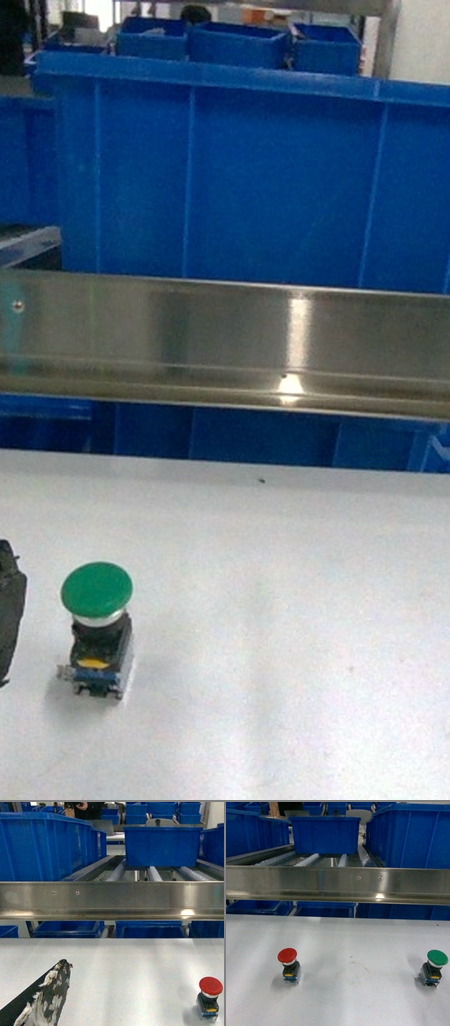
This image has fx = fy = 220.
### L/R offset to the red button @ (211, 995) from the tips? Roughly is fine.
Right: 11 centimetres

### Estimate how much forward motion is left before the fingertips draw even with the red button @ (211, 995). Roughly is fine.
16 centimetres

